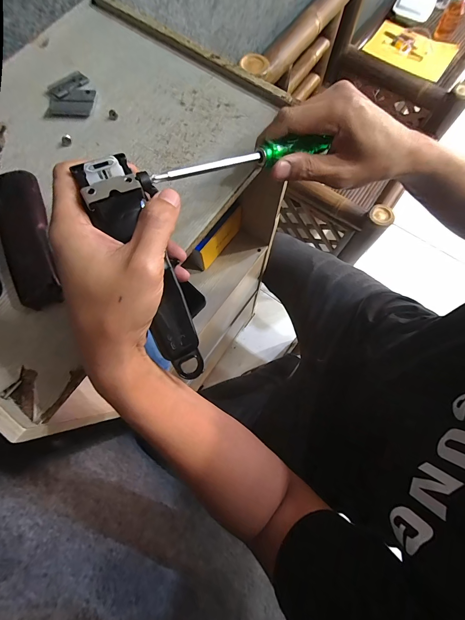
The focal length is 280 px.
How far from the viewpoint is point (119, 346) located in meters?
0.190

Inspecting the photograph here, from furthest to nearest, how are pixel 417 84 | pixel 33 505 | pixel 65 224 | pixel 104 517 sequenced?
pixel 417 84, pixel 104 517, pixel 33 505, pixel 65 224

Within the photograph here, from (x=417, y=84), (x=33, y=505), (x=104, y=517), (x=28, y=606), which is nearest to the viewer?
(x=28, y=606)

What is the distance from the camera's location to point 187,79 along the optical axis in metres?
0.310

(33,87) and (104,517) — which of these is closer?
(33,87)

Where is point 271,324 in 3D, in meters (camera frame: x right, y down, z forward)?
(0.158, 0.060, 1.146)

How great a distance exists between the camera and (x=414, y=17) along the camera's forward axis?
107.2 centimetres

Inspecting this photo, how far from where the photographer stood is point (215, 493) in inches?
10.35

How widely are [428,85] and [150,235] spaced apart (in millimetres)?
1268

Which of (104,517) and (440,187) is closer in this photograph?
(440,187)

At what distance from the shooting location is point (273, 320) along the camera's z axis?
45.19 inches

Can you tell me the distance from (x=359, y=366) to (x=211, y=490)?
29.4 centimetres

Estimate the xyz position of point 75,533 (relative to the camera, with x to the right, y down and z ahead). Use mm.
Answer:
(-169, 242, 307)

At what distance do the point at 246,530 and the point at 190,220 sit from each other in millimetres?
311

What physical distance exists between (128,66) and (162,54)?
0.040 metres

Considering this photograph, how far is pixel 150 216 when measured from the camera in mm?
185

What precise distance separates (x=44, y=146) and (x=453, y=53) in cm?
146.6

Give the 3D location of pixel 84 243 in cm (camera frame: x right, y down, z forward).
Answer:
(-9.4, -4.2, 18.1)

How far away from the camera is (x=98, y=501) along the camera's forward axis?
37.8 centimetres

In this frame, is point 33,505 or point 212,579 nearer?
point 33,505

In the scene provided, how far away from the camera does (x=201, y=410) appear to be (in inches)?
10.36

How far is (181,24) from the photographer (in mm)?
502

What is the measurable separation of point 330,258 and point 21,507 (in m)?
0.638
